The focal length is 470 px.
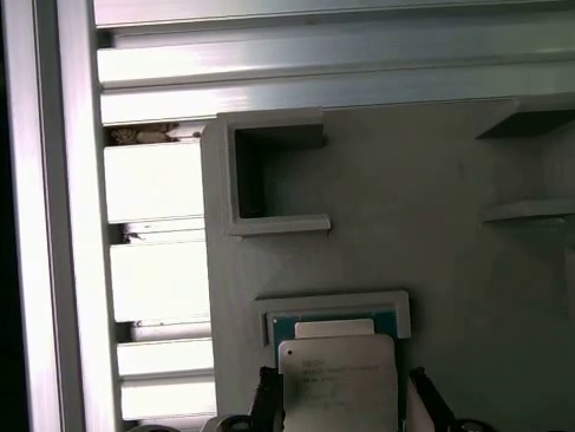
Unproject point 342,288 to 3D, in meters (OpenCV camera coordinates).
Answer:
(0.022, 0.028, 0.181)

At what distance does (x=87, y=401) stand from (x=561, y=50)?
0.791 feet

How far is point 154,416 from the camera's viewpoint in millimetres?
190

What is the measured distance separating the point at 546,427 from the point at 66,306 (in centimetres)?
19.8

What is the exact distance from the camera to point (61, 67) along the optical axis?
0.648 ft

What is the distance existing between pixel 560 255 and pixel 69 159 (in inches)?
7.89

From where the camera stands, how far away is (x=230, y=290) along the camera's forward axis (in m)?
0.18

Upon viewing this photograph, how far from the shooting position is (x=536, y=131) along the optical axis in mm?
170

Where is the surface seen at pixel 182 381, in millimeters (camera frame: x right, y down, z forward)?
(-42, 67, 190)

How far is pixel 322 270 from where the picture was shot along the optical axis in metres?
0.18

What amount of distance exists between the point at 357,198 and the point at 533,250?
0.07m

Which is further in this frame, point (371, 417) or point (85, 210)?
point (85, 210)

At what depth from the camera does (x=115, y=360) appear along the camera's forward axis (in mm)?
192

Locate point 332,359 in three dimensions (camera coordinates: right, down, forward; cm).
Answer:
(1.6, 5.1, 16.5)

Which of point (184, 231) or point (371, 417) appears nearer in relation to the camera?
point (371, 417)

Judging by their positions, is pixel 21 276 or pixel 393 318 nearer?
pixel 393 318

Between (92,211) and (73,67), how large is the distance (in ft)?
0.19

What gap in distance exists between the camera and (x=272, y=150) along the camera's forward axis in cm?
18.2

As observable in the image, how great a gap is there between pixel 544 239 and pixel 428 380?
8.0cm

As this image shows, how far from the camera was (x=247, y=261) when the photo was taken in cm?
18.3

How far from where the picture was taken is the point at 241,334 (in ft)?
0.59
